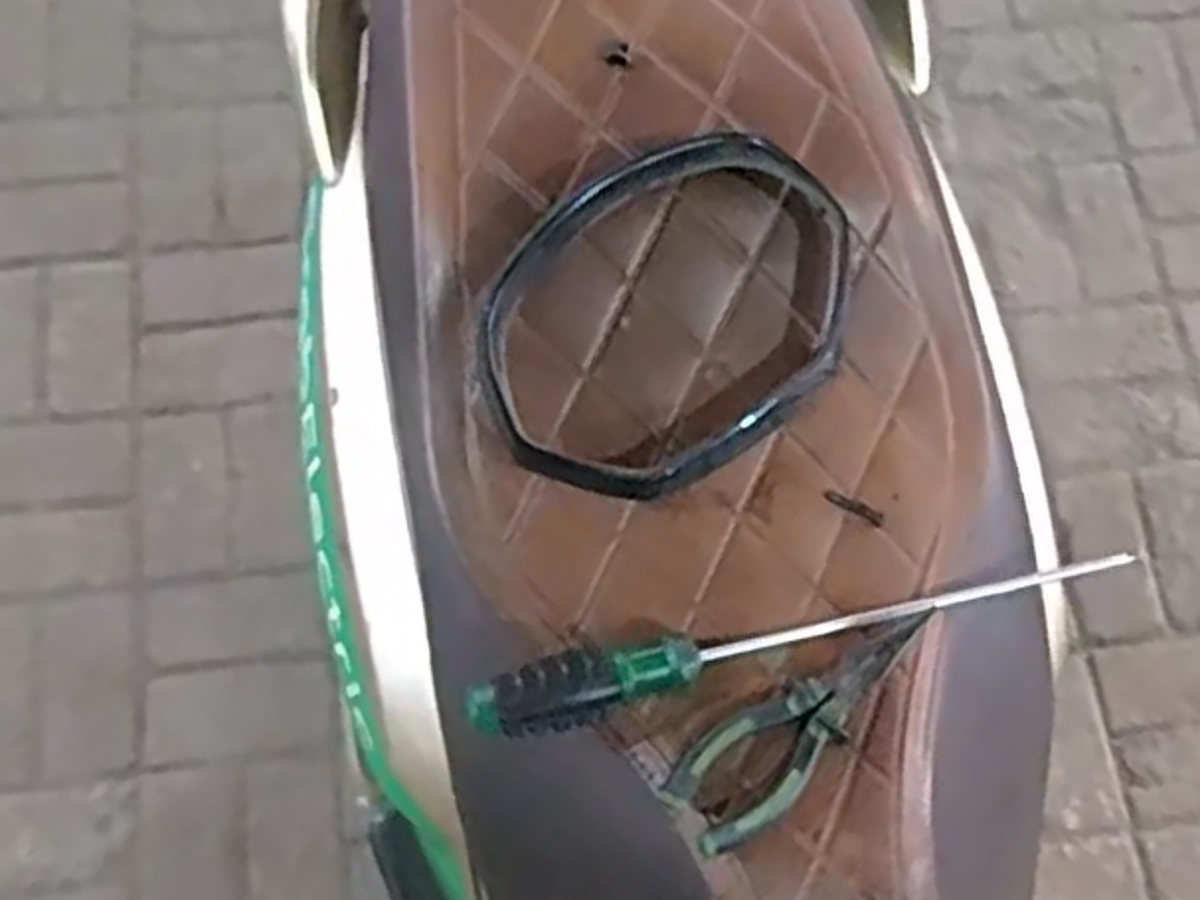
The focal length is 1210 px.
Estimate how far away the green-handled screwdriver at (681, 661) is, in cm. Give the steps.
Opposite edges: (486, 733), (1116, 555)
Physical span across the line of sight ≈ 32.0 cm
Apparent span = √((1116 − 486)² + (733 − 555)²) = 655 px
Distance from the camera = focal length × physical span / apparent span = 1210 × 32.0 / 655 = 59.1 cm
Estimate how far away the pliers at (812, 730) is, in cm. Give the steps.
Opposite edges: (674, 805), (925, 617)
Physical span across the line of sight ≈ 14.5 cm
Apparent span = √((925 − 674)² + (805 − 617)²) = 314 px
Distance from the camera = focal length × physical span / apparent span = 1210 × 14.5 / 314 = 55.9 cm
